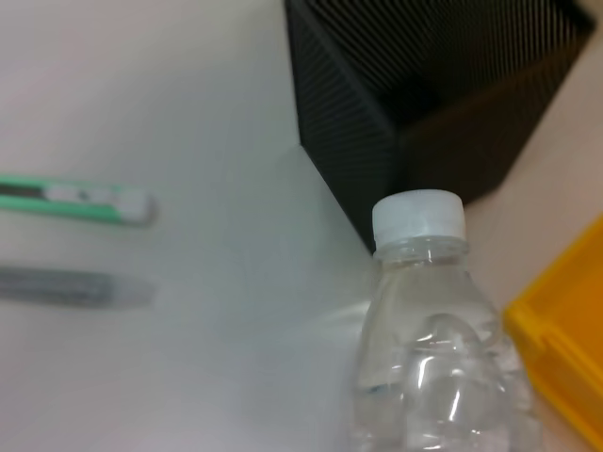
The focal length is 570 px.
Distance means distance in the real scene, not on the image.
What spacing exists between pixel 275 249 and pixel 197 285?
0.040 meters

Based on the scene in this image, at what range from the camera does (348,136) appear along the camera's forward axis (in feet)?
0.699

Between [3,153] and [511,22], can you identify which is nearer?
[511,22]

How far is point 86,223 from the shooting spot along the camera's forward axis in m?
0.276

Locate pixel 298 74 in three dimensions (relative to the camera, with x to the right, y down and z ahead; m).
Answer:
(-0.004, -0.062, 0.233)

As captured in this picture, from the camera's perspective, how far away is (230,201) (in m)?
0.279

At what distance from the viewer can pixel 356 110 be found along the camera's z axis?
7.63 inches

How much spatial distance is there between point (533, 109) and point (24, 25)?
27.3 cm

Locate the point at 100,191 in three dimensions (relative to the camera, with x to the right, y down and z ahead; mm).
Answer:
(-97, -17, 269)

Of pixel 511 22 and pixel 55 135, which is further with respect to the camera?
pixel 55 135

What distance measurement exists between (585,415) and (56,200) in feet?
0.788

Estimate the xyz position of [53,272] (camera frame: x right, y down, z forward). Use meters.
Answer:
(-0.115, 0.021, 0.260)

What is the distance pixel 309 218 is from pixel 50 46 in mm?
175

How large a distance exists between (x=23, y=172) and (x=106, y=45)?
84 mm

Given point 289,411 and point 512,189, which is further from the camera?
point 512,189

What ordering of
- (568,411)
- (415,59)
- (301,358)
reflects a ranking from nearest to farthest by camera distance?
1. (568,411)
2. (301,358)
3. (415,59)

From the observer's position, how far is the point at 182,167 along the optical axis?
0.286 metres

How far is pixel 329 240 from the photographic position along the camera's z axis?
270mm

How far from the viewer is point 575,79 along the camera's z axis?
299mm

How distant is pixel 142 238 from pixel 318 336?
3.78 inches

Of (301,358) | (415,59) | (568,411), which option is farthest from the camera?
(415,59)

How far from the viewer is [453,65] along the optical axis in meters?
0.269

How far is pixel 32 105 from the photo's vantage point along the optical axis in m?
0.302
